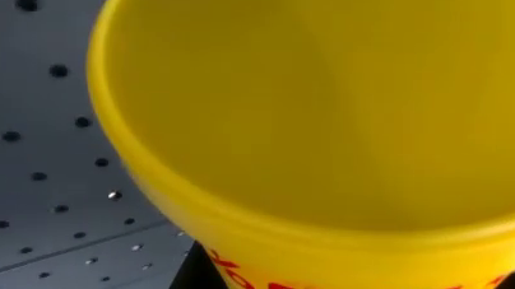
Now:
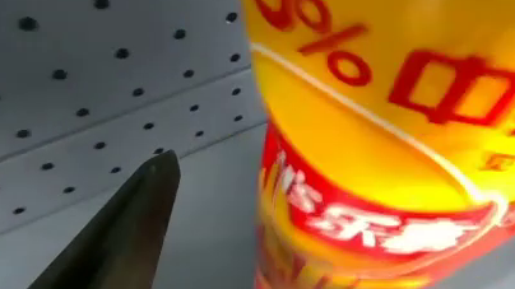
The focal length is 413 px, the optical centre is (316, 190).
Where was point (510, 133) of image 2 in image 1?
moved
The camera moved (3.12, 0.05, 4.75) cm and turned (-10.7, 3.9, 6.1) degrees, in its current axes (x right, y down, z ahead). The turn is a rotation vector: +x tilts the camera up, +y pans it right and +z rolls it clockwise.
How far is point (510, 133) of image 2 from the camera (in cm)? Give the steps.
Match in image 1: it moved, so can't triangulate
Depth by eye ≈ 5.3 cm
